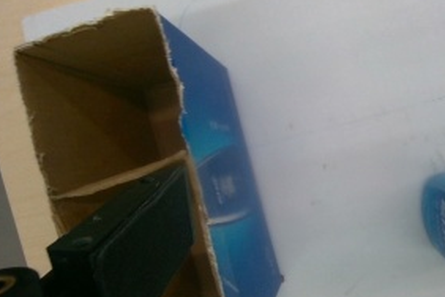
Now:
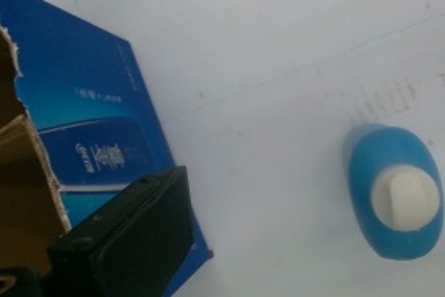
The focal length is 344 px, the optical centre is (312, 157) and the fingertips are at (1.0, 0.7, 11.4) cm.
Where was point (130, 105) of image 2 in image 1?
[232, 132]
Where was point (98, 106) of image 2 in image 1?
[219, 136]
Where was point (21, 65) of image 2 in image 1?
[185, 103]
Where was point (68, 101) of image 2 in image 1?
[206, 134]
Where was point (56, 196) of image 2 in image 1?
[205, 229]
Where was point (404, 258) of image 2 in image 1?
out of view
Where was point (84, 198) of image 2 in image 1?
[219, 230]
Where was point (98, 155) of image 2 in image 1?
[222, 186]
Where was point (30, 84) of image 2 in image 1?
[189, 120]
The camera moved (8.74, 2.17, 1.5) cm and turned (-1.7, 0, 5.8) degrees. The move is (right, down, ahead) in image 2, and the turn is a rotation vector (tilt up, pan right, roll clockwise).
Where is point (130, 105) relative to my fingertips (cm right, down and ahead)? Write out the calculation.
Match in image 1: (232, 132)
Lens distortion: small
Corrected for the turn = (232, 132) rotated by (1.7, 0, -5.8) degrees = (229, 130)
Parallax in x = 229 - 130 = 99 px
Pixels from centre = 229 - 312 = -83 px
Depth = (focal length * move right - pixels from centre * move ahead) / parallax = (344 * 8.74 - (-83) * 1.5) / 99 = (3006.56 - (-124.5)) / 99 = 3131.06 / 99 = 31.6 cm
Right of the camera: about -16.9 cm
Down from the camera: about -4.8 cm
From the fingertips = (right, down, depth) - fingertips = (-16.9, -4.8, 31.6) - (1.0, 0.7, 11.4) = (-17.9, -5.5, 20.2) cm
Between the fingers? no
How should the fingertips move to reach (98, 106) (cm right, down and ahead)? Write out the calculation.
Match in image 1: (219, 136)
Lens distortion: small
Corrected for the turn = (219, 136) rotated by (1.7, 0, -5.8) degrees = (217, 135)
Parallax in x = 217 - 98 = 119 px
Pixels from centre = 217 - 312 = -95 px
Depth = (focal length * move right - pixels from centre * move ahead) / parallax = (344 * 8.74 - (-95) * 1.5) / 119 = (3006.56 - (-142.5)) / 119 = 3149.06 / 119 = 26.5 cm
Right of the camera: about -16.7 cm
Down from the camera: about -3.9 cm
From the fingertips = (right, down, depth) - fingertips = (-16.7, -3.9, 26.5) - (1.0, 0.7, 11.4) = (-17.7, -4.6, 15.1) cm
Between the fingers? no
